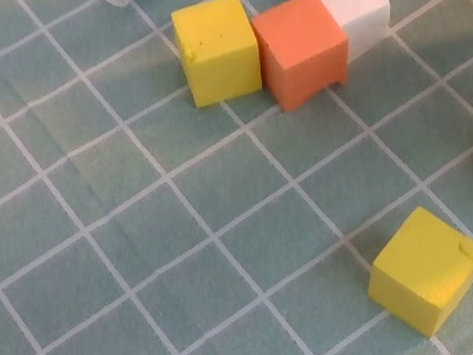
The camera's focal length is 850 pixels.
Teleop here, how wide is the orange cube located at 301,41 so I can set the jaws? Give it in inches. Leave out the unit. 1.7
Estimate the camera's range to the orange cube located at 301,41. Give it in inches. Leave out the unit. 16.2
